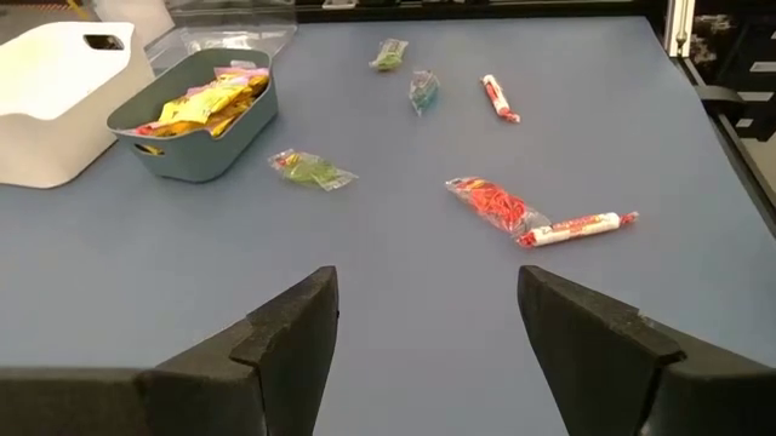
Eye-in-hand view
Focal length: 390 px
1. Lateral offset direction of the teal container at pixel column 195, row 115 relative to the TCP: left or right?
Should be left.
2. If the gripper moves 40 cm in the direction it points, is it still short of the teal container at pixel column 195, row 115, or not?
no
